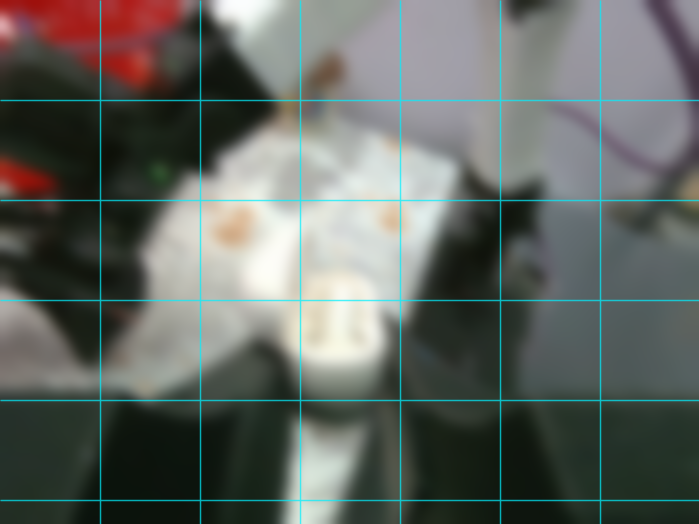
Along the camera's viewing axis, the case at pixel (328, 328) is 10.1 cm out.
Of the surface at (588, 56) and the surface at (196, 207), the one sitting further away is the surface at (588, 56).
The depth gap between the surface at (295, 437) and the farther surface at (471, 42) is 30.3 cm.
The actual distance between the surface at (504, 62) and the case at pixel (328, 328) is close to 32.7 cm.
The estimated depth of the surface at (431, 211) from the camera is 63.9 cm.
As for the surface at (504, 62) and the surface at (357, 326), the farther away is the surface at (504, 62).
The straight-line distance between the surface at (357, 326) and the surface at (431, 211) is 55.9 cm.
